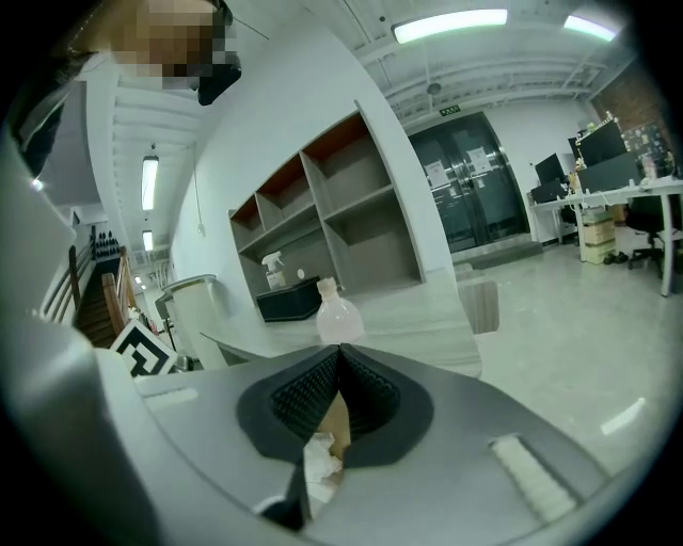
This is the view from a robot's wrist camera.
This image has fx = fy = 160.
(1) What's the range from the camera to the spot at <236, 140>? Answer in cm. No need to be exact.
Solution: ~86cm
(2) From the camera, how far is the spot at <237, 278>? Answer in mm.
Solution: ~1183mm
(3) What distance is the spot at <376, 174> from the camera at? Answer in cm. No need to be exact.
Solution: ~53cm
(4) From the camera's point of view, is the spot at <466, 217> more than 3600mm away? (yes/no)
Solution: No
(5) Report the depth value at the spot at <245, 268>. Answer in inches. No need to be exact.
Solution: ~34in
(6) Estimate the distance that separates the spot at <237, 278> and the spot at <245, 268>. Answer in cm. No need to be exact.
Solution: ~45cm
